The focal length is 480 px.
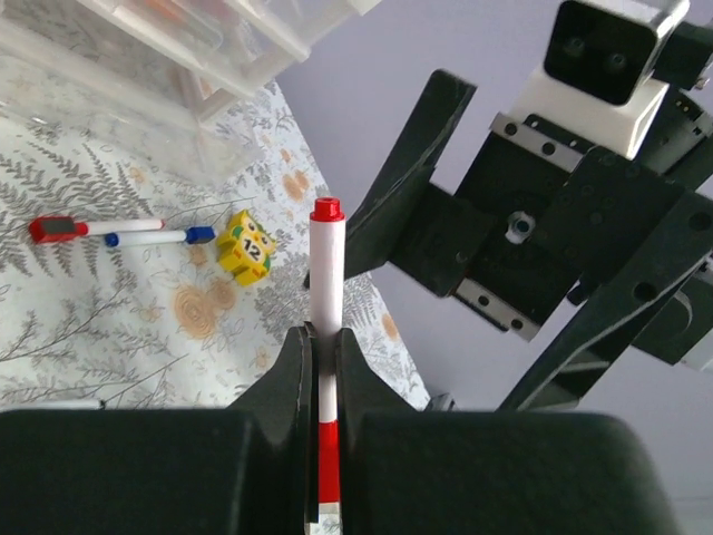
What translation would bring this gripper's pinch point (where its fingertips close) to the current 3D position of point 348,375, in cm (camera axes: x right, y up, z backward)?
(0.8, -0.2, 4.8)

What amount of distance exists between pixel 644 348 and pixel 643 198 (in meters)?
0.135

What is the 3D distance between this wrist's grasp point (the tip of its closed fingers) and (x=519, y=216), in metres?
0.131

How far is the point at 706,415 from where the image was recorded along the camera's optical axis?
0.674 metres

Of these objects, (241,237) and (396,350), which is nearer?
(241,237)

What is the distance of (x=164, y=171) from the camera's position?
0.413m

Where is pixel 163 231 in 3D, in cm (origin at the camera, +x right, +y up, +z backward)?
(-15.7, 2.9, -38.0)

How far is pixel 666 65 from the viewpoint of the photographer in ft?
0.650

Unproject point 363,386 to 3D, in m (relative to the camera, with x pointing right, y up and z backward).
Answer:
(0.001, -0.023, -0.094)

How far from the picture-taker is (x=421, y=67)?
0.714 m

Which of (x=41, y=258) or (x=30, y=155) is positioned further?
(x=30, y=155)

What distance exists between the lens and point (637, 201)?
7.99 inches

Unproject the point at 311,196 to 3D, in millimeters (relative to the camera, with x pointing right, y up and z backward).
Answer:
(-63, 97, -657)

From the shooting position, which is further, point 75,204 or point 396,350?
point 396,350

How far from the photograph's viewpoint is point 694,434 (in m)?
0.683

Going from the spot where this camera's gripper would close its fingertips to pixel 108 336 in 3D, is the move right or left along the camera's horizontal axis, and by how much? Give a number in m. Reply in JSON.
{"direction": "left", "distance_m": 0.149}

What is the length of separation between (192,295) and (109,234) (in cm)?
8.0

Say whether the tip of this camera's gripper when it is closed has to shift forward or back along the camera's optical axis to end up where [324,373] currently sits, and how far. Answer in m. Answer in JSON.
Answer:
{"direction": "back", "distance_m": 0.048}

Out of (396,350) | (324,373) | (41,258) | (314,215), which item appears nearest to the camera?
(324,373)

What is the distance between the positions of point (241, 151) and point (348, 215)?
0.267 metres

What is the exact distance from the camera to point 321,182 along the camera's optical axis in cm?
70.8

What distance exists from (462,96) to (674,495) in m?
0.752

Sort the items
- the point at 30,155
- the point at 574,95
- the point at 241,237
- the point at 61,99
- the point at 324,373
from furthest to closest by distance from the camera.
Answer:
the point at 241,237 > the point at 61,99 > the point at 30,155 > the point at 574,95 > the point at 324,373

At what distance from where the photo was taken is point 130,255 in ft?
1.116

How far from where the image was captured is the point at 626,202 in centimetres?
20.5

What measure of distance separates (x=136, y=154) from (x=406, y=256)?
264 mm

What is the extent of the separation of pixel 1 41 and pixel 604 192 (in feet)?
1.276
